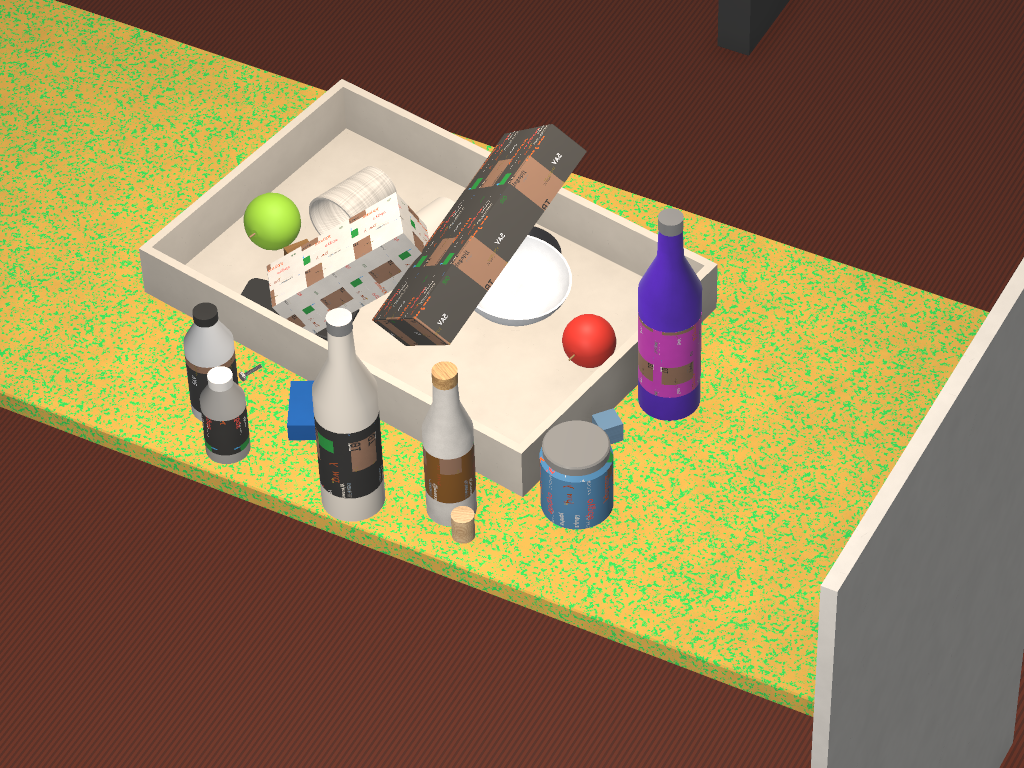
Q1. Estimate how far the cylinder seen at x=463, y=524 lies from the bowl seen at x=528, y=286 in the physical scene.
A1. Just about 0.41 meters.

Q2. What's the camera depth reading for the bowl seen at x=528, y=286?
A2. Estimated at 4.56 meters.

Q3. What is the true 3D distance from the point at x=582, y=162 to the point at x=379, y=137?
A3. Close to 1.23 meters.

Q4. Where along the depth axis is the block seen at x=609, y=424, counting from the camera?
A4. Its depth is about 4.39 meters.

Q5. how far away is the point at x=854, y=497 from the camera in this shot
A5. Depth: 4.34 meters.

